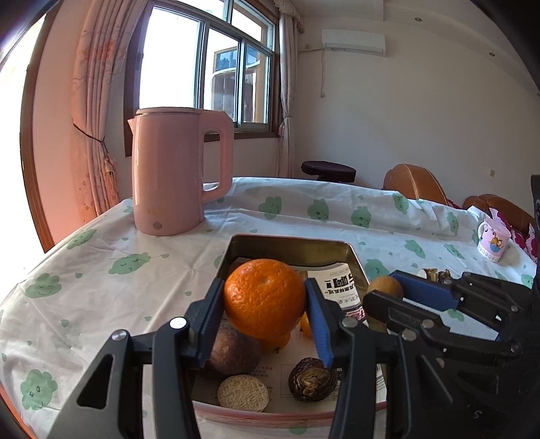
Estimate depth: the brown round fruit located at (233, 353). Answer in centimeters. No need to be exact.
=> 12 cm.
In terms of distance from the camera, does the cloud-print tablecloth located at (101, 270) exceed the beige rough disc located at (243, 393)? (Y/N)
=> Y.
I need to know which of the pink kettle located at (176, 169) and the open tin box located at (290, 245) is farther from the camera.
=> The pink kettle.
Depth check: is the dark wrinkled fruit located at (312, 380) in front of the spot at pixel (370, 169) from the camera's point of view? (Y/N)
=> Y.
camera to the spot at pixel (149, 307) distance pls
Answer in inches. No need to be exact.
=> 7 in.
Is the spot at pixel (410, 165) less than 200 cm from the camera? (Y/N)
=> Y.
